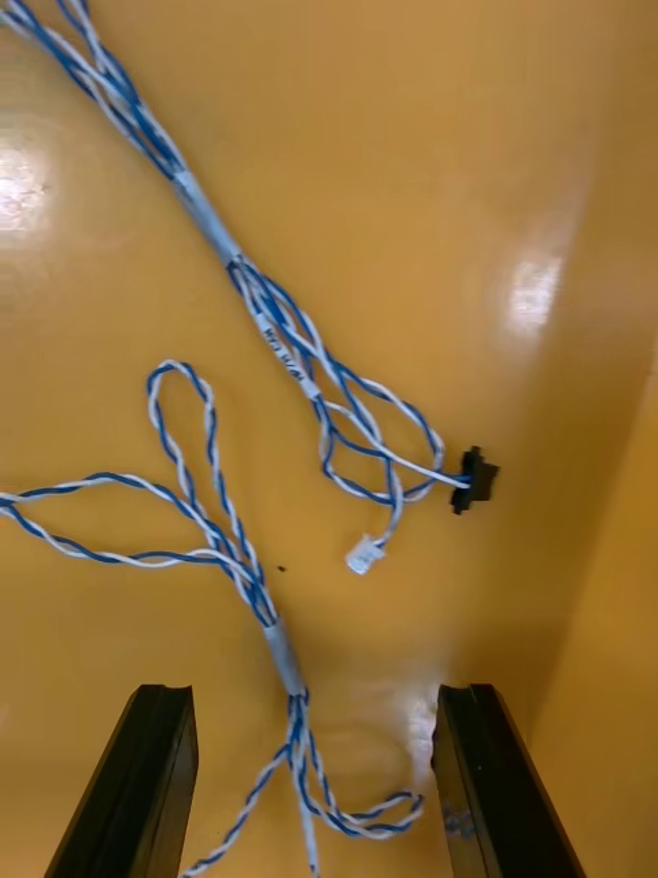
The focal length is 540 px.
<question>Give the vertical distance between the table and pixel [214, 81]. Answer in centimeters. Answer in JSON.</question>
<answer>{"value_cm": 0.0}</answer>
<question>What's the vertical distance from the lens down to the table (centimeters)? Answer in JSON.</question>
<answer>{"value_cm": 11.7}</answer>
